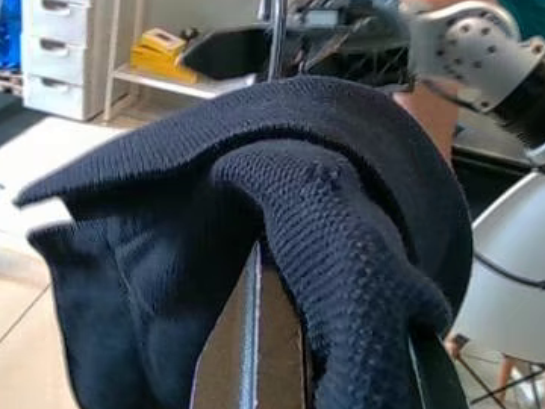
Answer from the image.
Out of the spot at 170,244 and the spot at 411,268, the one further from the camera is the spot at 170,244.
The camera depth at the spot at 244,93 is 11.9 cm.
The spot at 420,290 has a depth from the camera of 7.3 cm.
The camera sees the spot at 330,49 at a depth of 33.3 cm.
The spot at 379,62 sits 36.5 cm from the camera.
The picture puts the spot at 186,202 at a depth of 11.0 cm.
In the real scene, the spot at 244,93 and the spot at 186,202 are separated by 2.5 cm, point to point.
